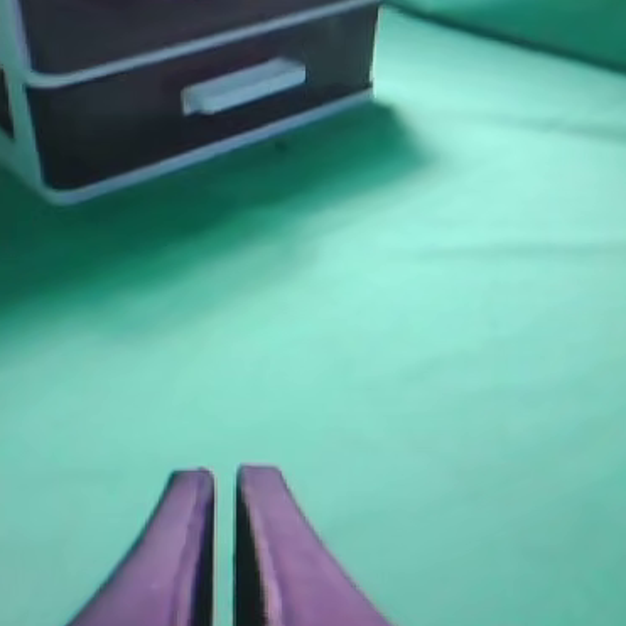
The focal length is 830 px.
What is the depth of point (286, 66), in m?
0.67
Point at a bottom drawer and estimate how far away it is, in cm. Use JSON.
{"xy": [103, 129], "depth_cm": 62.0}
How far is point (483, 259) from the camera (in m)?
0.56
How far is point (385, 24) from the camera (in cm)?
93.6
